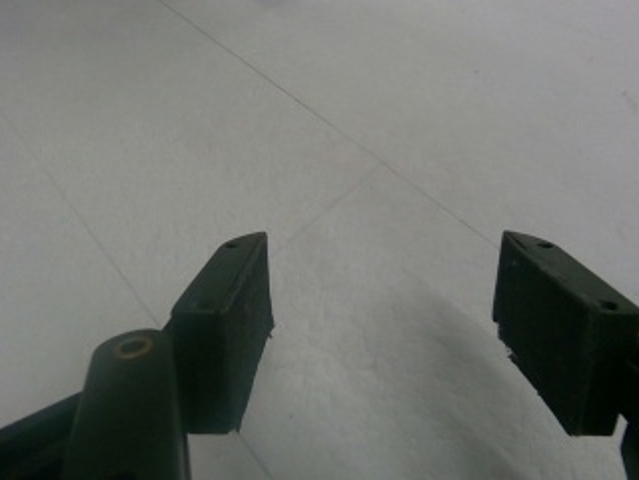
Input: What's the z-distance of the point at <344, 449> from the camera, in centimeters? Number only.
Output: 11
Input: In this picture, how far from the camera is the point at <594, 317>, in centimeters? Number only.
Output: 6
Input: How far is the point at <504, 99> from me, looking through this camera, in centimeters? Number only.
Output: 17
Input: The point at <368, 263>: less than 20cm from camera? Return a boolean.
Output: True
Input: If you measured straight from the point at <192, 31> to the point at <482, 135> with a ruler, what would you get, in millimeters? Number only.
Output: 145
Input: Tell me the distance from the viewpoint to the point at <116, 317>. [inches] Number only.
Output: 6
